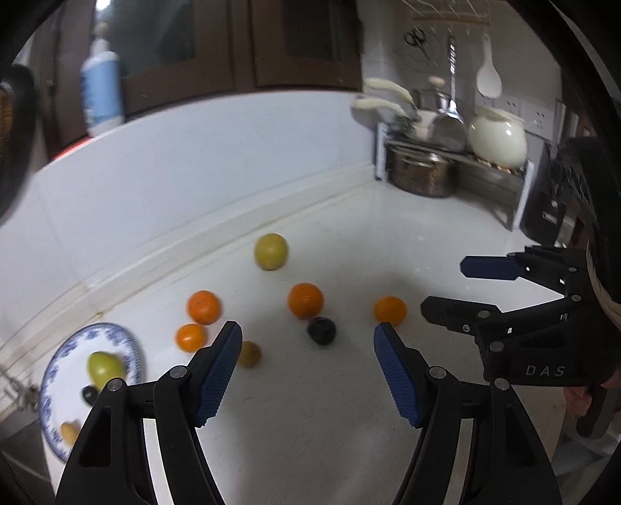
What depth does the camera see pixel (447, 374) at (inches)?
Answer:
2.7 in
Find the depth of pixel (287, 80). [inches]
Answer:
15.7 in
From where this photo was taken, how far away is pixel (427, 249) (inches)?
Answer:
14.1 in
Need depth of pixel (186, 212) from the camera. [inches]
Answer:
13.4 in
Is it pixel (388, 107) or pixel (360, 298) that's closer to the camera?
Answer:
Pixel (360, 298)
